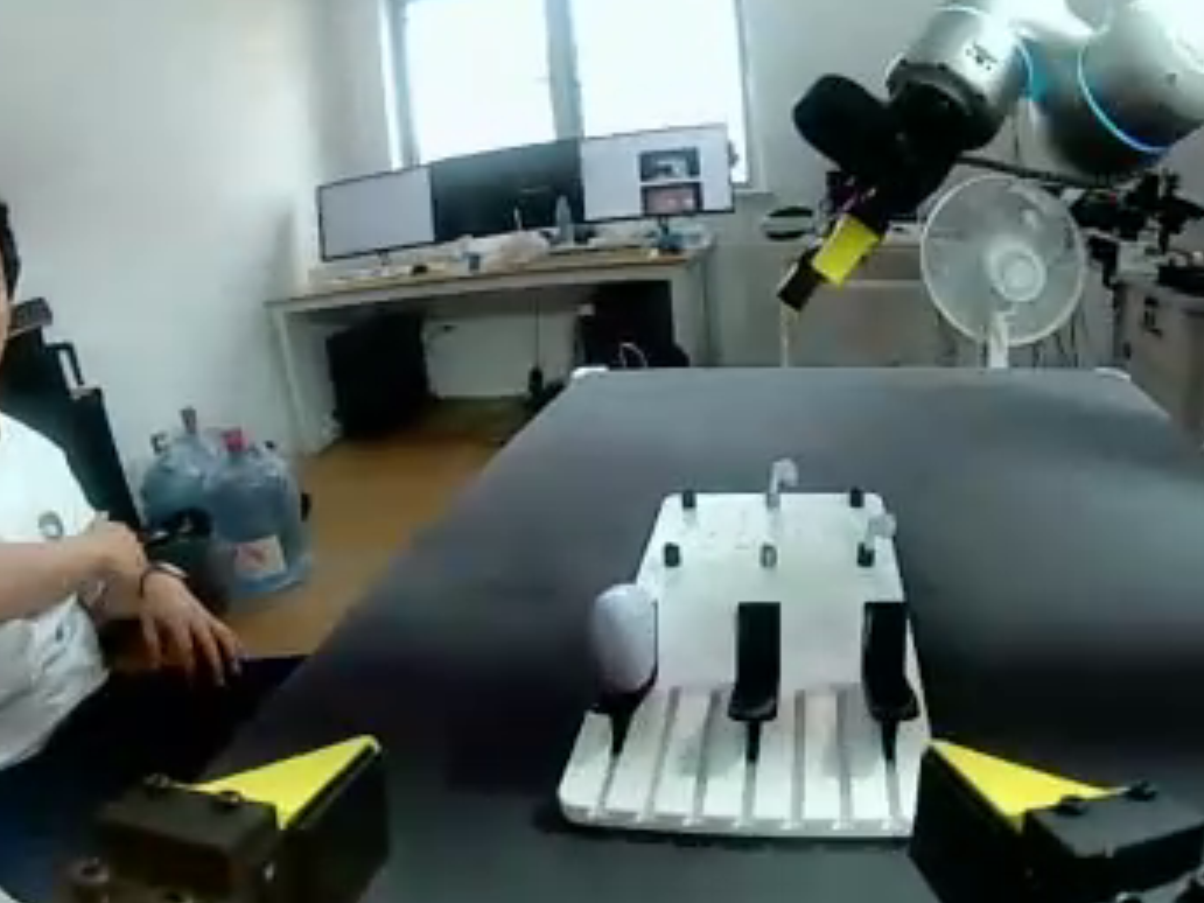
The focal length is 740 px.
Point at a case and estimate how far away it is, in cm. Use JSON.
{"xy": [621, 642], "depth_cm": 31.2}
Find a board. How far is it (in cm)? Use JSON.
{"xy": [701, 785], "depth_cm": 28.5}
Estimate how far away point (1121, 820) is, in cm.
6.3
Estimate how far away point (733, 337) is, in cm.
287.4
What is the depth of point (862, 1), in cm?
238.4
